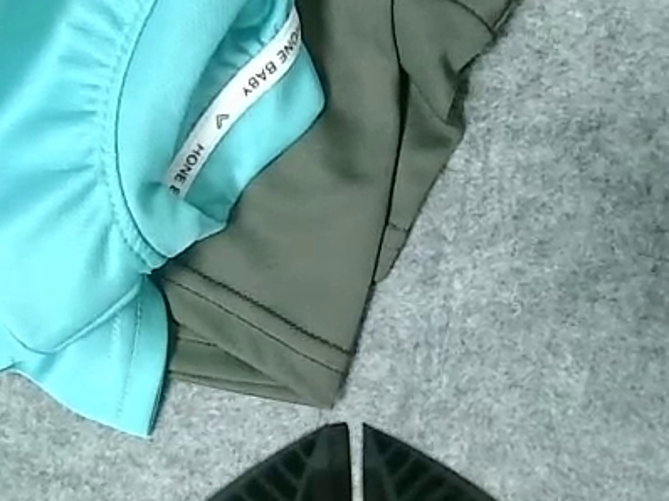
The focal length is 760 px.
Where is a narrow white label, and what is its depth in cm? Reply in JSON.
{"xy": [232, 100], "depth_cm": 22.3}
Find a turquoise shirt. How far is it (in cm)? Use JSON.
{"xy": [63, 131], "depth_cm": 21.0}
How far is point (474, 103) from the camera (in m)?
0.234
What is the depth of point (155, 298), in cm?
24.5
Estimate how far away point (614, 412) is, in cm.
22.9
